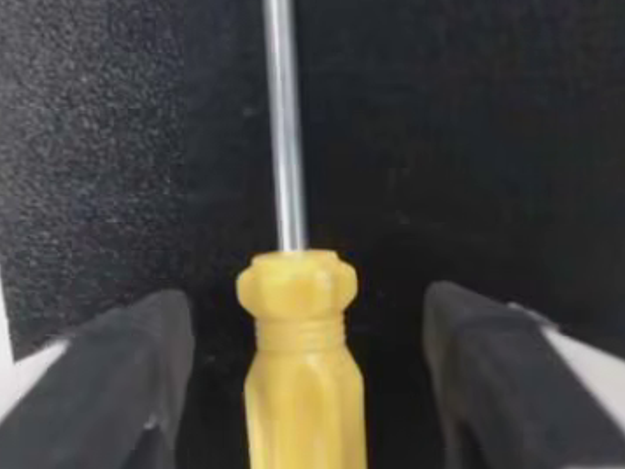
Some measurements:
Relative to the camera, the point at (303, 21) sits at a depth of 16.6 centimetres.
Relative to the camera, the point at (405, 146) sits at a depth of 16.8 centimetres.
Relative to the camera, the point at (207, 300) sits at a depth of 17.0 centimetres.
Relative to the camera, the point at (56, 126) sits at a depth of 16.7 centimetres.
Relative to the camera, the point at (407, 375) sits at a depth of 17.2 centimetres.
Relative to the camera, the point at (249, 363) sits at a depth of 17.1 centimetres.
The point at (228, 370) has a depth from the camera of 17.1 centimetres.
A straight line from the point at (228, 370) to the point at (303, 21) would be 5.3 centimetres long.
